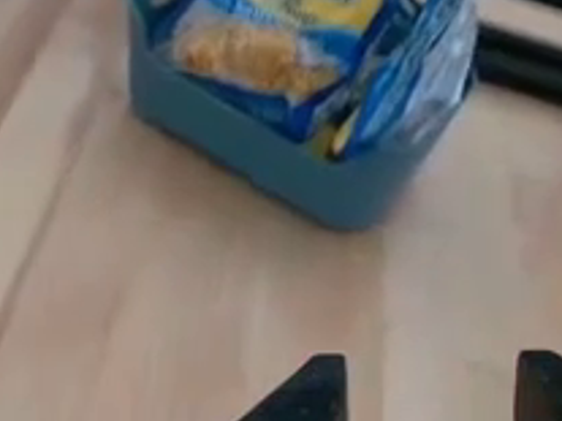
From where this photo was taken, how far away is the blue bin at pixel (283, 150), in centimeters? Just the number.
49.7
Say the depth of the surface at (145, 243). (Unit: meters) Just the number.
0.474
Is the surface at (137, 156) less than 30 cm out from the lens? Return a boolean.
false
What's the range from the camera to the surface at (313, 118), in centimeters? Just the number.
49.1
